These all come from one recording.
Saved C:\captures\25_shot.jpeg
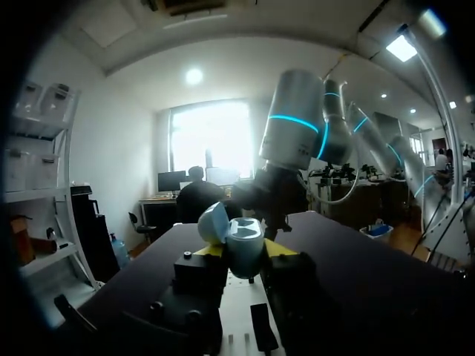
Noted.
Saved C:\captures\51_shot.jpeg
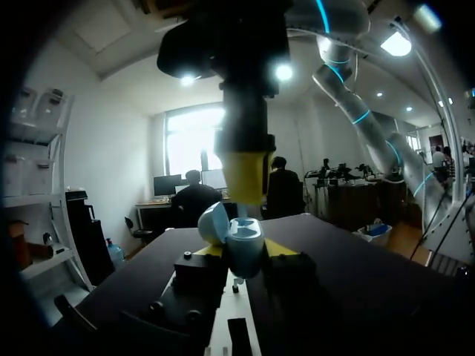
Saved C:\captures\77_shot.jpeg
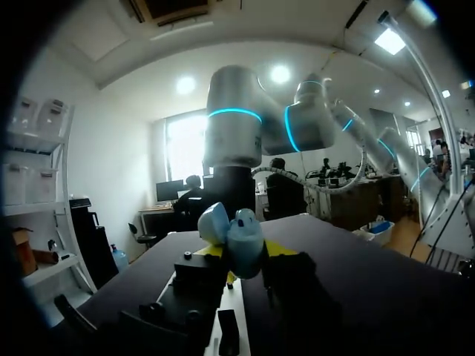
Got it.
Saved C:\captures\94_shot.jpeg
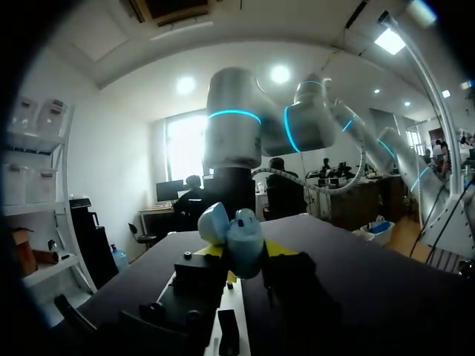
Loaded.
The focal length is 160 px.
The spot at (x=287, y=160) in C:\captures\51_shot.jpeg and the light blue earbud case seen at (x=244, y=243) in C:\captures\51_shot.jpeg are 2.95 metres apart.
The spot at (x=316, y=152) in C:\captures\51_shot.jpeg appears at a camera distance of 2.77 metres.
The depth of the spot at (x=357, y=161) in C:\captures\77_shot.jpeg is 2.63 metres.
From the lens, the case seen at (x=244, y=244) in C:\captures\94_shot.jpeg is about 0.10 metres away.
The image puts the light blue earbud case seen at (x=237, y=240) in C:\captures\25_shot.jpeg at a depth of 0.10 metres.
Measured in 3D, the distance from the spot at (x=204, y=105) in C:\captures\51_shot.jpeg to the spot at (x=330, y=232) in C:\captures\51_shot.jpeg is 3.13 metres.
